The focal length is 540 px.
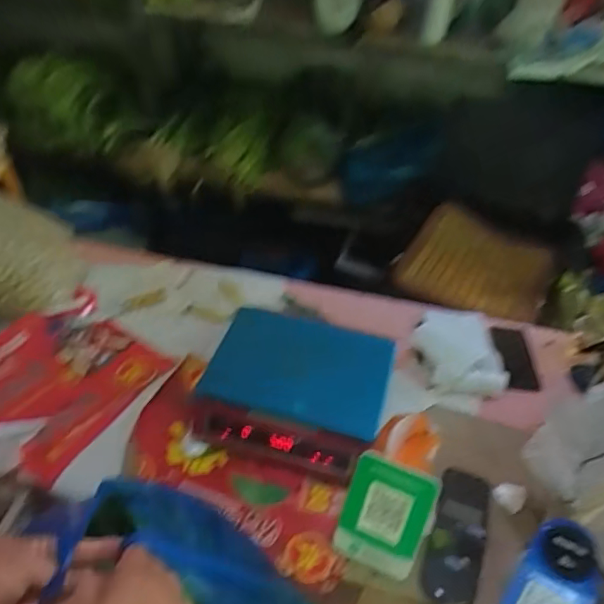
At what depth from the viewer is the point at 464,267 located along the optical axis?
1.690 m

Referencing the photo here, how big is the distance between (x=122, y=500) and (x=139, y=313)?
49.6 centimetres

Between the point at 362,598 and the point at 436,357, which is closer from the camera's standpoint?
the point at 362,598

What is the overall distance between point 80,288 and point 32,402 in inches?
9.31

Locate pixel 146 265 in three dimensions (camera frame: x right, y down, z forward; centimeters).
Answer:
(-34.9, -8.3, 122.4)

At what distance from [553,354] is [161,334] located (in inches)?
31.80

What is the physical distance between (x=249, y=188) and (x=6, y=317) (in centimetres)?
92.3

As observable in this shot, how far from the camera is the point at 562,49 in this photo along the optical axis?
162.7 cm

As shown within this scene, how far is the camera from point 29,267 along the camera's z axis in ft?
3.512

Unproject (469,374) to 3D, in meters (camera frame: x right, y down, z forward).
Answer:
(0.308, 0.134, 1.000)

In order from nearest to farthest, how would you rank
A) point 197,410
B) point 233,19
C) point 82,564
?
point 82,564
point 197,410
point 233,19

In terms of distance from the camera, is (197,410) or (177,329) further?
(177,329)

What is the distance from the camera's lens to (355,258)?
214.8 centimetres

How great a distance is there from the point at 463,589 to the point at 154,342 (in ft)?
2.376

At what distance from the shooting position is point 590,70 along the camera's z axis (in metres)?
1.628

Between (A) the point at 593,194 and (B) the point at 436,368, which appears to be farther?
(A) the point at 593,194

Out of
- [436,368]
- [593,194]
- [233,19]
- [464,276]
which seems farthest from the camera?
[593,194]

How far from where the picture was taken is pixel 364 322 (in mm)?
1179

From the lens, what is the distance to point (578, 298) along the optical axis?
68.31 inches

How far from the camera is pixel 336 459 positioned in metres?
0.850

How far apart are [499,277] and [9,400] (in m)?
1.324

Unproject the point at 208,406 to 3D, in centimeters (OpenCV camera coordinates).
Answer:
(-15.4, 17.2, 89.4)

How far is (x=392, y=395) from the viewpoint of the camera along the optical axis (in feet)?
3.309
